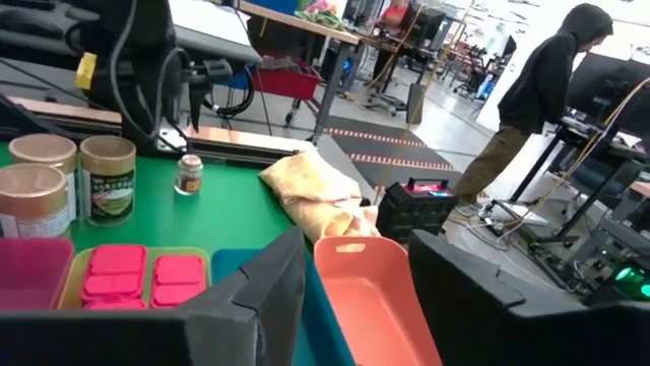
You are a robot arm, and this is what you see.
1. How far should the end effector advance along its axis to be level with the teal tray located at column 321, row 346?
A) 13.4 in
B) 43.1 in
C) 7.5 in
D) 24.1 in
C
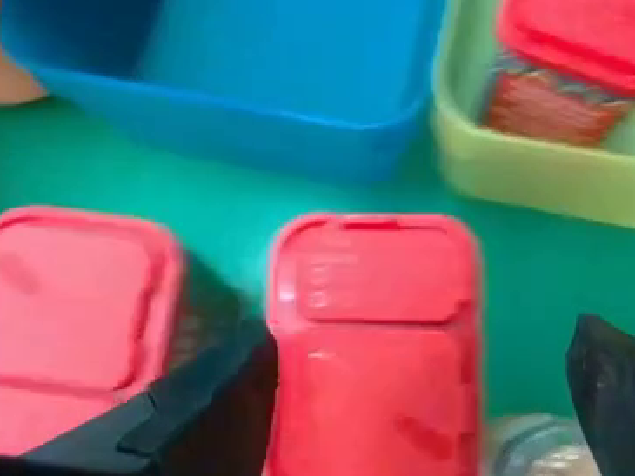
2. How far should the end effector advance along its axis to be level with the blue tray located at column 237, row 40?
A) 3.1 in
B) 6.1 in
B
